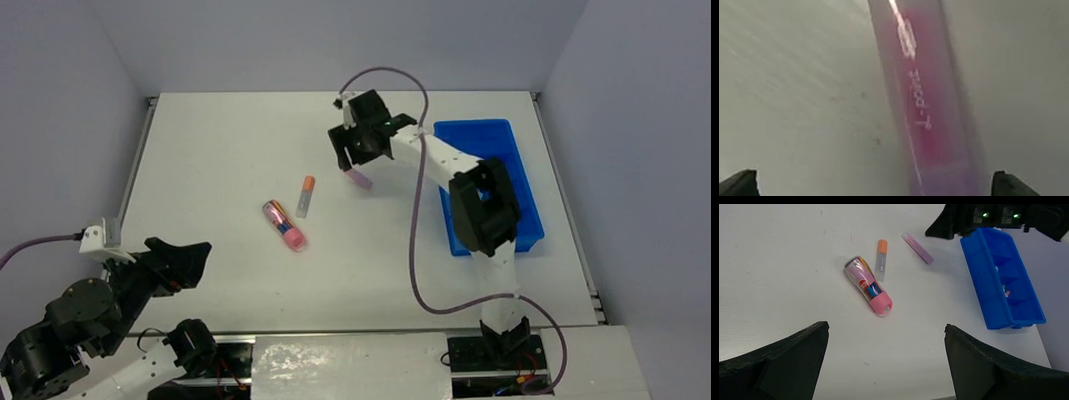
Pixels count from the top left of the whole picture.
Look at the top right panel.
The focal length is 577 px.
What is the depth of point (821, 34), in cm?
21.9
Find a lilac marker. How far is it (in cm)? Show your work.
Location: (927, 123)
Edge pixels: (899, 126), (969, 111)
Size in the image = √((969 - 899)² + (126 - 111)²) = 72 px
Physical size ≈ 2.8 cm
Distance from the camera = focal length × physical size / size in the image = 577 × 2.8 / 72 = 22.4 cm
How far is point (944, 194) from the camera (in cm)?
20.8
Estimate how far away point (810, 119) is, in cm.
22.5
